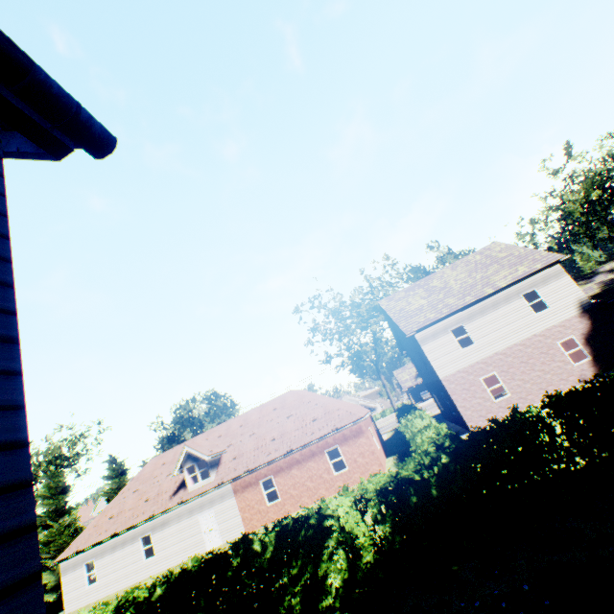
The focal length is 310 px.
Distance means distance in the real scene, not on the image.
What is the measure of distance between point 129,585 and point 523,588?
87.9ft

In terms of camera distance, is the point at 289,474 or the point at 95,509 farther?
the point at 95,509

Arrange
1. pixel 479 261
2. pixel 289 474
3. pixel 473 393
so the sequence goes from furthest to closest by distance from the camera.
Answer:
pixel 479 261
pixel 289 474
pixel 473 393

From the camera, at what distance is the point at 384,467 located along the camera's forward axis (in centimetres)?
1959

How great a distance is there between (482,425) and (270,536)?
51.8ft

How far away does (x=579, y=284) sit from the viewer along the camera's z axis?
73.1 ft

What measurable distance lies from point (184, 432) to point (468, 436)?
3659cm

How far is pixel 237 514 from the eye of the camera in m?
20.8

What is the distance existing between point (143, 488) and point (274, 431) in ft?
41.2

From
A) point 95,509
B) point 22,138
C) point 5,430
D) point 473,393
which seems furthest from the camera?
point 95,509

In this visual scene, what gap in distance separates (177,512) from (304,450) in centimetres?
1033

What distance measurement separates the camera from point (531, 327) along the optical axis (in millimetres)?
19344

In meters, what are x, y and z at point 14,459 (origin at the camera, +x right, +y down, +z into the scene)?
(-1.22, 0.63, 1.28)

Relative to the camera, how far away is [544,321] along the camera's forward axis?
63.2 ft

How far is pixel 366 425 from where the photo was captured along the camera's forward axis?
70.6 ft

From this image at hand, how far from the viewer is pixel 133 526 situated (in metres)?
22.2

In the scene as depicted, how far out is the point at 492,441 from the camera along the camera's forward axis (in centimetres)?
789

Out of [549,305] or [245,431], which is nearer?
[549,305]

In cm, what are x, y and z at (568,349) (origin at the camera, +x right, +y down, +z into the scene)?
(1940, 317, 2278)

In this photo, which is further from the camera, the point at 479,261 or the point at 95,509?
the point at 95,509

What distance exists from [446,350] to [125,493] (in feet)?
93.4

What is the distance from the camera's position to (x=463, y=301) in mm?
20859

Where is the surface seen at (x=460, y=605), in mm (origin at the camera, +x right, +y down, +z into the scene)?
(2998, 5818, 5977)
